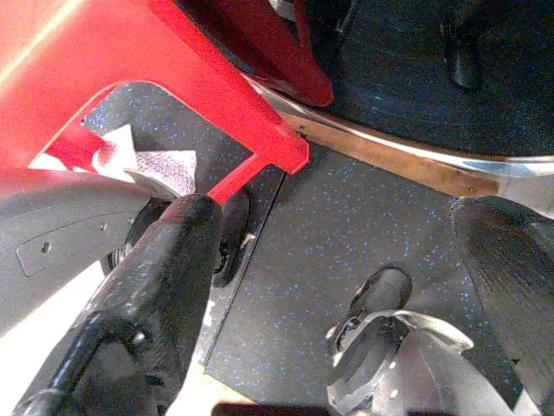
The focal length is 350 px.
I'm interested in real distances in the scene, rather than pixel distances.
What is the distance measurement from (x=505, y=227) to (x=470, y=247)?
17 millimetres

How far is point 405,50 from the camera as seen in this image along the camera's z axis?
0.544 metres

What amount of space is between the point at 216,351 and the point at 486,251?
2.163 feet

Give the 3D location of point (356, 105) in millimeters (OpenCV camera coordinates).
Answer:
(122, -150, 560)

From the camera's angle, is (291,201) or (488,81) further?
(291,201)

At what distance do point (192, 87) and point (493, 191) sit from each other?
1.847ft

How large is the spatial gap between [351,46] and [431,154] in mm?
225

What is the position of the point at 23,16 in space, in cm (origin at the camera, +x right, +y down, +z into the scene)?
(-15.7, -10.7, 20.1)

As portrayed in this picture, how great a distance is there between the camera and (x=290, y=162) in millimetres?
582

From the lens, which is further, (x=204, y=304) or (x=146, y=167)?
(x=146, y=167)

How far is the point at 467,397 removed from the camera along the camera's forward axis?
17.4 centimetres

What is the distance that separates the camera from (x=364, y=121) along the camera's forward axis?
0.556 meters

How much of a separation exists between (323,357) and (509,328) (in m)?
0.580

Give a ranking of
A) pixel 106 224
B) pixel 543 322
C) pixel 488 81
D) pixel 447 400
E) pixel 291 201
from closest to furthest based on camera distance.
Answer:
pixel 543 322 < pixel 447 400 < pixel 106 224 < pixel 488 81 < pixel 291 201

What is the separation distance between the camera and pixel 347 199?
611mm

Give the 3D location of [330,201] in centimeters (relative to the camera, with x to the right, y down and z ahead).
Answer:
(8.7, 1.0, 61.7)

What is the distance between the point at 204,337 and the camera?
25.66 inches

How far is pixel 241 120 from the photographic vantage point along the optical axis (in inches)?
15.75

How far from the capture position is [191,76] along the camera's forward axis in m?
0.298

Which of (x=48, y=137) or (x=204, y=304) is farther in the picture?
(x=48, y=137)

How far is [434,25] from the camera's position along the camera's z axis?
0.537m

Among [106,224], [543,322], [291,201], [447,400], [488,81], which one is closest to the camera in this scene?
[543,322]

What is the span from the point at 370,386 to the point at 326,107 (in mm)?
456
